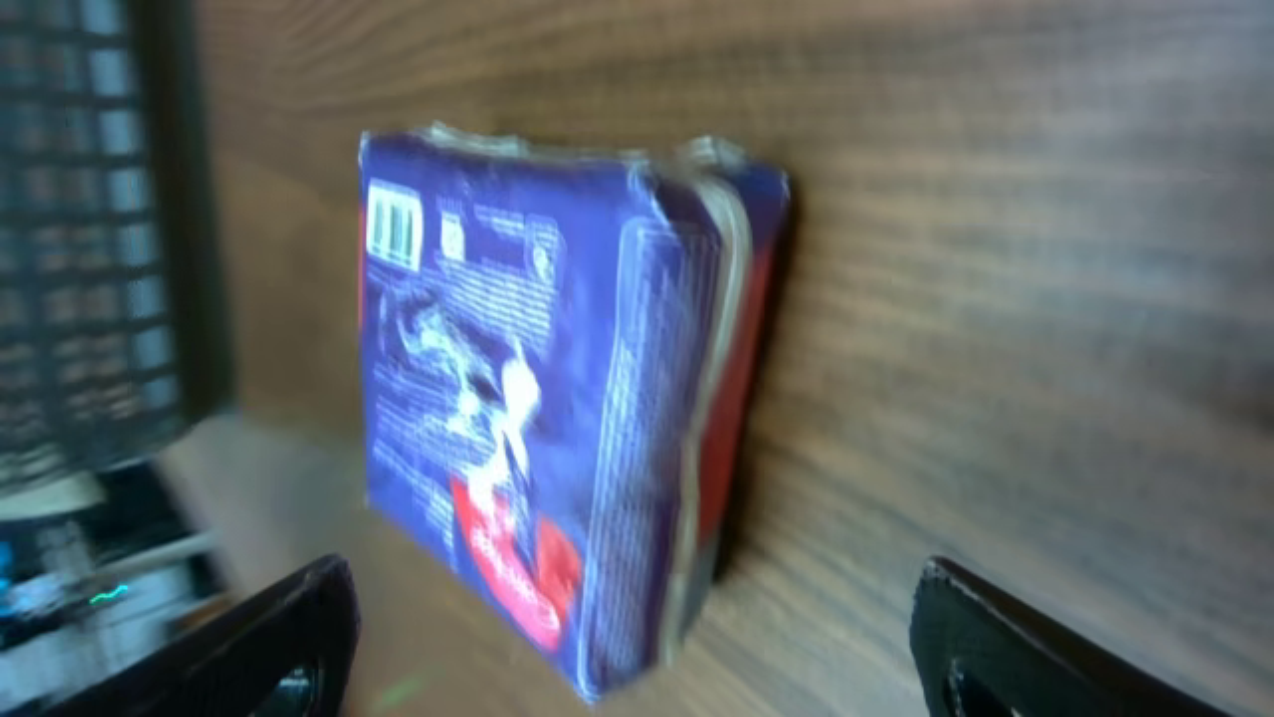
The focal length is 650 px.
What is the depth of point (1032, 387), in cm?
12.4
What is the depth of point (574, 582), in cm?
15.0
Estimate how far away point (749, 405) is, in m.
0.170
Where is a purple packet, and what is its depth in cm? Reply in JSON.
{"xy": [564, 267], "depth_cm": 13.7}
